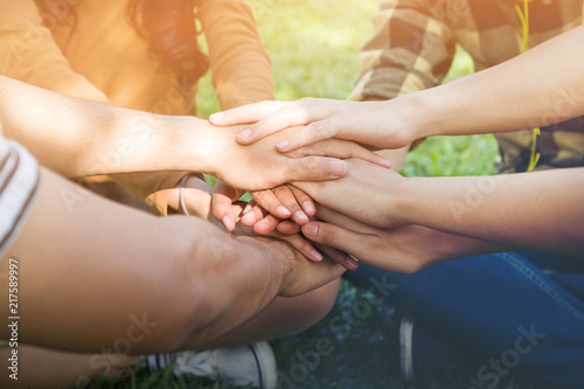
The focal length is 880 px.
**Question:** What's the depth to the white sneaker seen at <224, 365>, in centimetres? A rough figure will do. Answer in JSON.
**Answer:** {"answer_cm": 132}

